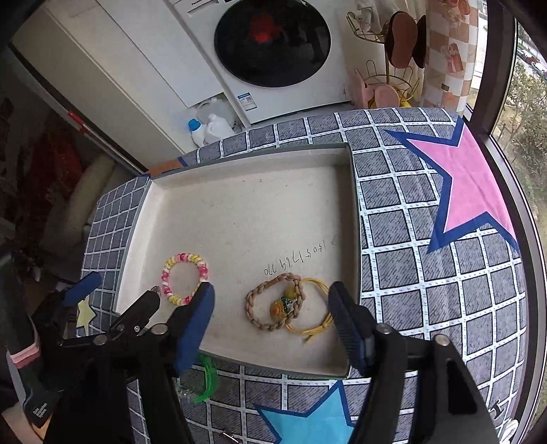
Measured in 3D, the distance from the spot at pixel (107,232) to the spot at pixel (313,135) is 43.0 cm.
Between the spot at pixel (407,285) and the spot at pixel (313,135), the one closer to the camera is the spot at pixel (407,285).
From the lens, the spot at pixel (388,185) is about 20.3 cm away.
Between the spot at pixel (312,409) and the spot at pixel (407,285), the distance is 14.1 cm.
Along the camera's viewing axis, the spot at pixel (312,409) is 13.7 cm out.
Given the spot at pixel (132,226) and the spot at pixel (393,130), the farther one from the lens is the spot at pixel (132,226).
